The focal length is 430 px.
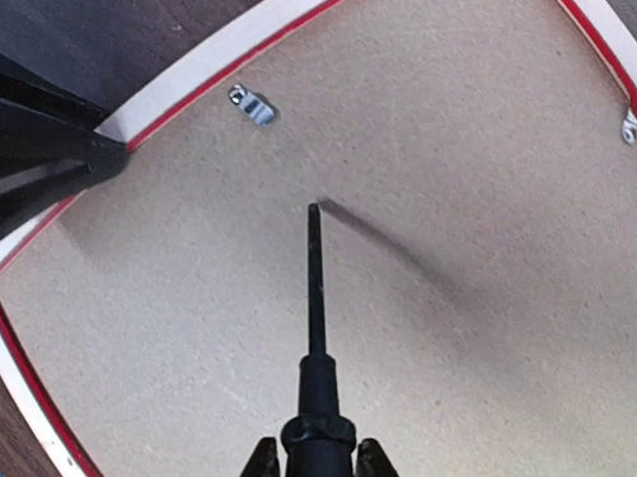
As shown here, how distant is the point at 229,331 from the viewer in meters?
0.165

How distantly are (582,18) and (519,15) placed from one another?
3.3cm

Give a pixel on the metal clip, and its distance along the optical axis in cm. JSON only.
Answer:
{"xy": [252, 101], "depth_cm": 16.2}

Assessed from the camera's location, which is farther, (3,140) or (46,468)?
(46,468)

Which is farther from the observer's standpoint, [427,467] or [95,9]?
[95,9]

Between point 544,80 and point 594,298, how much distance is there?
92 mm

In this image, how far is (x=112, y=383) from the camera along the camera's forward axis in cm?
17.1

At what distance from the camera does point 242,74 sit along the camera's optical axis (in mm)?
165

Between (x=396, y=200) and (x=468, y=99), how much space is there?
5.0 centimetres

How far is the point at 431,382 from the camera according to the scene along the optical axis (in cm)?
15.8

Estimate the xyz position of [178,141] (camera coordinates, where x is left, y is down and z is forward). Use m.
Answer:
(0.057, -0.039, 0.167)

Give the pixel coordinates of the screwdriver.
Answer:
(312, 308)

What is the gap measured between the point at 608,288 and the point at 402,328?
0.090 meters

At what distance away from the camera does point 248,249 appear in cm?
16.4

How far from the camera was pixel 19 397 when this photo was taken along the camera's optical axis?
0.178m

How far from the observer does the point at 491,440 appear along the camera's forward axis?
0.509 ft

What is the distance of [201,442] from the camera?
167mm

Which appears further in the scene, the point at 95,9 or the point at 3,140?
the point at 95,9

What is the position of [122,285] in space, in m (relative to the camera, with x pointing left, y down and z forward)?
(0.083, 0.020, 0.170)
